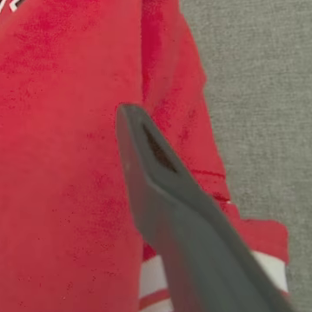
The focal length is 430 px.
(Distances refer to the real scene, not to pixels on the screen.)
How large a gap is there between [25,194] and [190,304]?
5.4cm

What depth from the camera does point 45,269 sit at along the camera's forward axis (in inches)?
4.50

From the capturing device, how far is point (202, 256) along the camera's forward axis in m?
0.077

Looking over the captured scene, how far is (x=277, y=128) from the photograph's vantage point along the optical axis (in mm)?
186

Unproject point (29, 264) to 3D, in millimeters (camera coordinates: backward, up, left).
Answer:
(-114, -29, 33)

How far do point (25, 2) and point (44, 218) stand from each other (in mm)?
64

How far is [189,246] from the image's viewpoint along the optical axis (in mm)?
78

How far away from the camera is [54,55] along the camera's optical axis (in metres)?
0.115

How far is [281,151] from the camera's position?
0.184 meters

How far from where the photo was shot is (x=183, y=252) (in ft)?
0.257

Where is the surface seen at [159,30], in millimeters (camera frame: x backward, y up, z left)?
(-134, 39, -2)

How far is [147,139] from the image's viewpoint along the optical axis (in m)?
0.096

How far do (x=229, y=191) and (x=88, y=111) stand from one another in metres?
0.068

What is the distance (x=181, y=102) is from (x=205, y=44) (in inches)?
2.33
